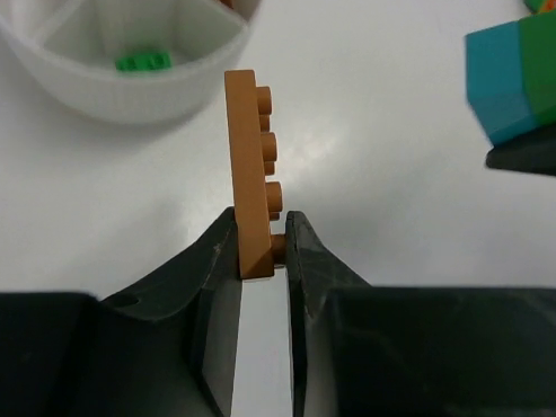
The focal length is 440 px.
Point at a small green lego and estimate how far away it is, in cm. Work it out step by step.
Position in the image: (144, 61)
Opposite edges: (115, 62), (170, 59)
Apparent size = √((170 − 115)² + (62 − 59)²) = 55 px
True size ≈ 3.2 cm
Depth = focal length × true size / apparent size = 440 × 3.2 / 55 = 25.6 cm
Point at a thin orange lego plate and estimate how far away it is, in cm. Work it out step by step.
Position in the image: (247, 160)
Opposite edges: (248, 70), (263, 276)
Apparent size = √((263 − 248)² + (276 − 70)²) = 207 px
True size ≈ 6.5 cm
Depth = focal length × true size / apparent size = 440 × 6.5 / 207 = 13.8 cm
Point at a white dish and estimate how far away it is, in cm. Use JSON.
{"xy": [122, 98], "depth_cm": 23.5}
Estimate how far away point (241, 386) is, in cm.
27.8
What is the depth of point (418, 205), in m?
0.34
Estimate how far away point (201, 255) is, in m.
0.10
